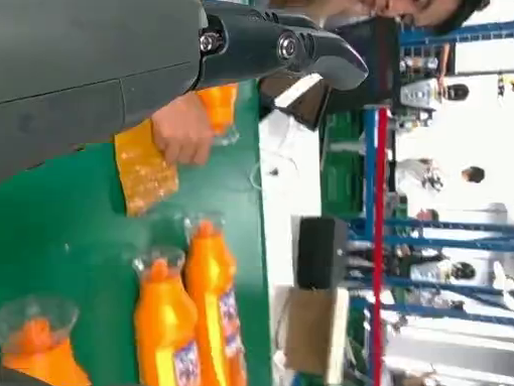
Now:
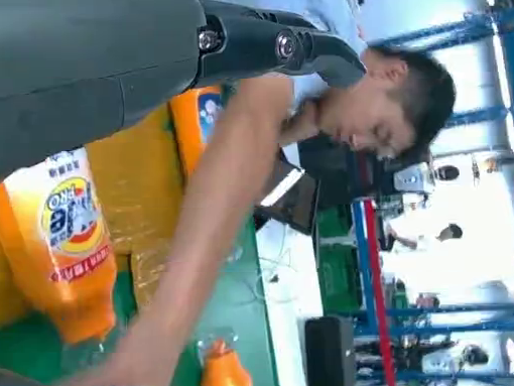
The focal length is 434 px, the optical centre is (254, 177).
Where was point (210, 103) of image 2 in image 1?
out of view
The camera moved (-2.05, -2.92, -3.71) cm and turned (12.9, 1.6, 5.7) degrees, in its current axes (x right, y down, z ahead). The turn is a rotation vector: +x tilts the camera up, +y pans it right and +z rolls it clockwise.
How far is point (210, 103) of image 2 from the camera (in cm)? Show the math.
In image 1: out of view, so can't triangulate
Depth by eye ≈ 62.8 cm
